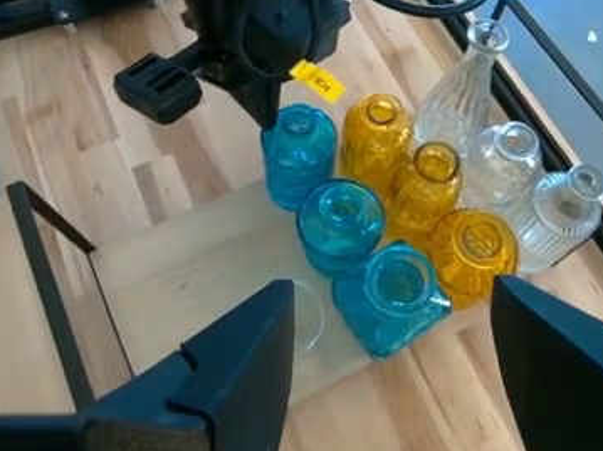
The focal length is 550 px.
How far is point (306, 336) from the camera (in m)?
0.464
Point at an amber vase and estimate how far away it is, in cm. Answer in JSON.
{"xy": [424, 191], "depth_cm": 42.1}
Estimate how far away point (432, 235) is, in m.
0.433
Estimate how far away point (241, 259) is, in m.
0.489
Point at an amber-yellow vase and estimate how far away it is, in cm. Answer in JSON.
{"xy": [469, 248], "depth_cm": 40.2}
